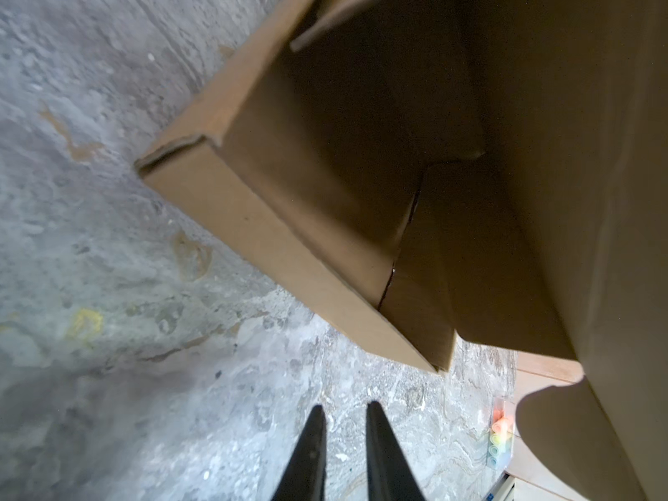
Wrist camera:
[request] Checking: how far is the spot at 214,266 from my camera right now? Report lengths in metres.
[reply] 0.109
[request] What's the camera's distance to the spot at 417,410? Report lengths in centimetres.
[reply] 23.4
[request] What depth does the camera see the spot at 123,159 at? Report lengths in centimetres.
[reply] 8.9
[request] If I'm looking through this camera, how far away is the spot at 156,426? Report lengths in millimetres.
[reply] 95
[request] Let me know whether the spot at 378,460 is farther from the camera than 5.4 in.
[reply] nope
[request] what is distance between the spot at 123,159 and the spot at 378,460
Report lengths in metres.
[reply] 0.108
